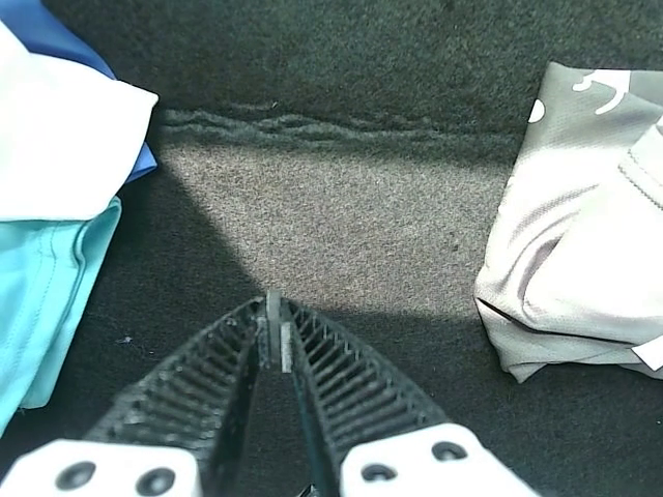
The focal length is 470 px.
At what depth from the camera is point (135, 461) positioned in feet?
0.238

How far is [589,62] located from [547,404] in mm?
173

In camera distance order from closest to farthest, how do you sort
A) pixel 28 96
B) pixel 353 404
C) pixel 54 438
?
pixel 353 404 → pixel 28 96 → pixel 54 438

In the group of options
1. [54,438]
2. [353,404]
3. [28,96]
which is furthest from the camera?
[54,438]

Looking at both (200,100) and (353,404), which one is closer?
(353,404)

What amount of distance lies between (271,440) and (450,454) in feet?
0.660

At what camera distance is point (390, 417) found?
3.47 inches

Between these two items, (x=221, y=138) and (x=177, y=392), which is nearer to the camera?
(x=177, y=392)

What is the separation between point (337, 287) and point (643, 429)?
188 mm

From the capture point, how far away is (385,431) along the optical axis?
86 millimetres

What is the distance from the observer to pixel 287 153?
0.222m

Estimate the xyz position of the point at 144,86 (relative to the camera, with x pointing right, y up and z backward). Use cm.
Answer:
(-8.0, 7.0, -21.4)

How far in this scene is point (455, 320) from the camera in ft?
0.797

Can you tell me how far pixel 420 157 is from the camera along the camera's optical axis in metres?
0.223

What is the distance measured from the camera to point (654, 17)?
207 millimetres

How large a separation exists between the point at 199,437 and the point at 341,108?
0.168 metres

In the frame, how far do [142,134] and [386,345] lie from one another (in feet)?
0.511

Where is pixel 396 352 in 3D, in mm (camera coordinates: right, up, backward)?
(40, -58, -247)

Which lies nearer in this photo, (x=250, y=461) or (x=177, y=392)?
(x=177, y=392)

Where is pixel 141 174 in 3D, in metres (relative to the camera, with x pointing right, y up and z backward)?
(-0.082, 0.030, -0.216)

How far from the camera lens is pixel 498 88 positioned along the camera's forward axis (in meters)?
0.215

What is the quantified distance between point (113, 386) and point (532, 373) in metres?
0.222

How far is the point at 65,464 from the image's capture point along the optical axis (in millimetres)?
72
